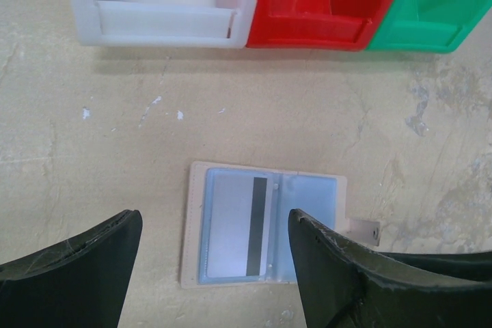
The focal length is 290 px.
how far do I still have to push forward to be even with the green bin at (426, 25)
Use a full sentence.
The fingertips would come level with the green bin at (426, 25) after a forward move of 199 millimetres.
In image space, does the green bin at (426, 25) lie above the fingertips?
Yes.
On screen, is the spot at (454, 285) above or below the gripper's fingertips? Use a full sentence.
In the image, the spot at (454, 285) is below the gripper's fingertips.
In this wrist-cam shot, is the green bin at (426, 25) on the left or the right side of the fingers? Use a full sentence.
Horizontally, the green bin at (426, 25) is offset from the gripper to the right.
